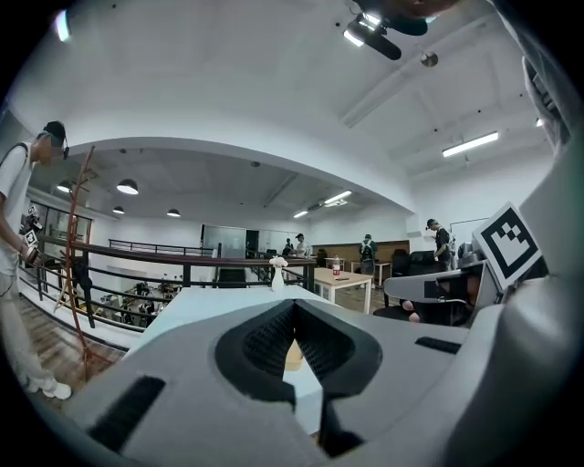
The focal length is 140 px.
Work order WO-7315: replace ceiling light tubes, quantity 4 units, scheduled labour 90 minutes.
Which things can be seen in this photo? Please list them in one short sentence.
The photo shows a gripper, tables, a white vase, a railing, several people, ceiling lights and a black-and-white square marker.
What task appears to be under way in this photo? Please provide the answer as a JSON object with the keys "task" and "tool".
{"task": "handling a small tan object at a table", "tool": "gripper with black ribbed jaws"}
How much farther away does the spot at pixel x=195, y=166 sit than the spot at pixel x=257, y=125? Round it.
7 ft
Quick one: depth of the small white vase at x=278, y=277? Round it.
4 ft
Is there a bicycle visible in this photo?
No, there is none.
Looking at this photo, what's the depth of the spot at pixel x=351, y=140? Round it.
7 ft
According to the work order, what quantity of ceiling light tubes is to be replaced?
4 units
